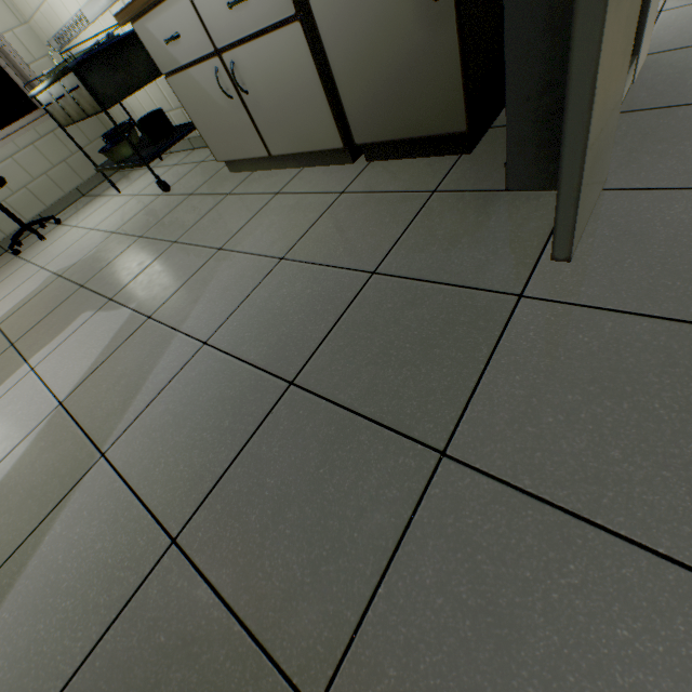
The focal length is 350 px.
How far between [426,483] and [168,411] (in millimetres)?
904

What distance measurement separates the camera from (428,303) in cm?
107

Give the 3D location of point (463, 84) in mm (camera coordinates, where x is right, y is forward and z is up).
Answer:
(439, 1294, 977)

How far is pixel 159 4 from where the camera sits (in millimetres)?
1737

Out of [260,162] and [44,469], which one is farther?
[260,162]

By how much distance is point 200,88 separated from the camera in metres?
2.03

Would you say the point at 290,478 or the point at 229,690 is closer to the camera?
the point at 229,690

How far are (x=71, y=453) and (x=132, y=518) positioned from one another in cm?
48

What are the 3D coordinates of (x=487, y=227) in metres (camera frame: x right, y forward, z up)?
(0.48, 1.18, 0.41)

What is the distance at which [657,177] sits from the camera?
105cm

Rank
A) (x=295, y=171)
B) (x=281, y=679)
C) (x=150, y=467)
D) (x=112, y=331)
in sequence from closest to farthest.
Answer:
(x=281, y=679)
(x=150, y=467)
(x=112, y=331)
(x=295, y=171)

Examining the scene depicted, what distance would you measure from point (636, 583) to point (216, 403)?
107 centimetres

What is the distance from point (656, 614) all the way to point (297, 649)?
1.94 ft

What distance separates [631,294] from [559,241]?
22 cm

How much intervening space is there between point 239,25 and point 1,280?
3066mm

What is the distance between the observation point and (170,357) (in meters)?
1.38

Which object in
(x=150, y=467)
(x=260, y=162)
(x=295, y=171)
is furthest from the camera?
(x=260, y=162)

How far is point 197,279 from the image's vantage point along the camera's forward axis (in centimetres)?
172

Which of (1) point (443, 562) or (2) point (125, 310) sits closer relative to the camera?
(1) point (443, 562)

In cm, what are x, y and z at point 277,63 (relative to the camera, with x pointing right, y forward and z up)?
(-32, 163, 134)

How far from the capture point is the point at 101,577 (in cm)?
89

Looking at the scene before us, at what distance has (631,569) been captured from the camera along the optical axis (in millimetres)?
554

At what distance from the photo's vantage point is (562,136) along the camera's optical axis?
2.46ft
